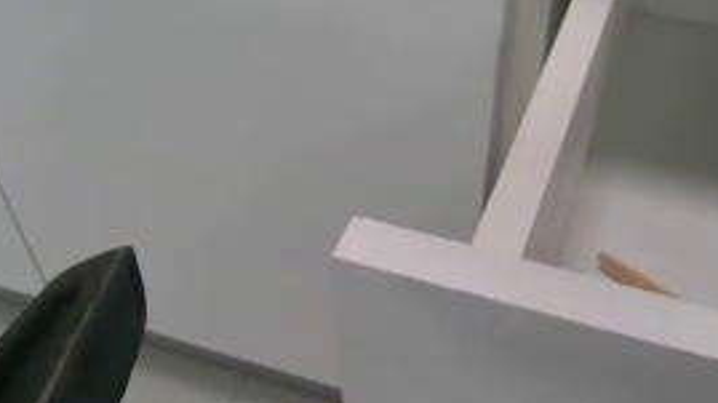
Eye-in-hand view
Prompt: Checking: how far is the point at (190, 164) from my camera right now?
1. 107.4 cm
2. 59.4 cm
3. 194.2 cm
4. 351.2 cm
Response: 2

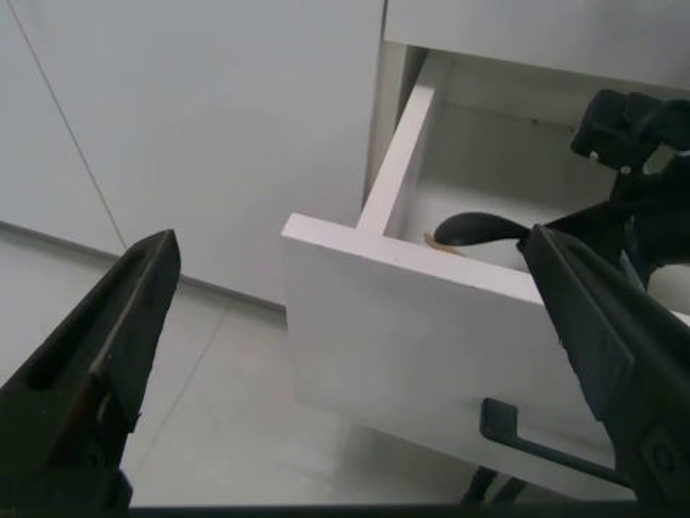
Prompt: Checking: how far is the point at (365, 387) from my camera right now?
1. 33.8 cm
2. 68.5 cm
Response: 1

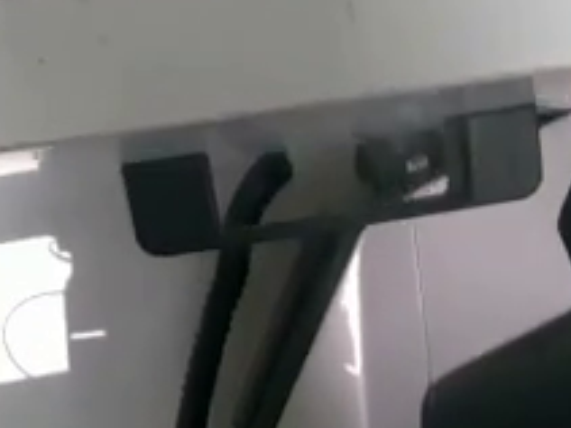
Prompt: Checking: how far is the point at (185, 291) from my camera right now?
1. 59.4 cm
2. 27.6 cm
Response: 2

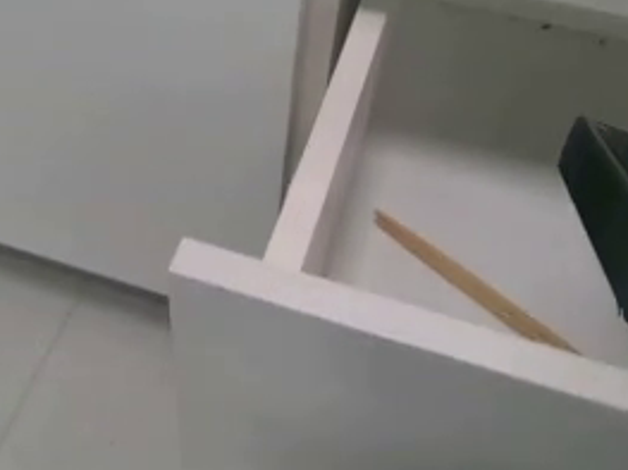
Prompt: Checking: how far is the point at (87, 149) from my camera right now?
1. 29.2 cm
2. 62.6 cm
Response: 2

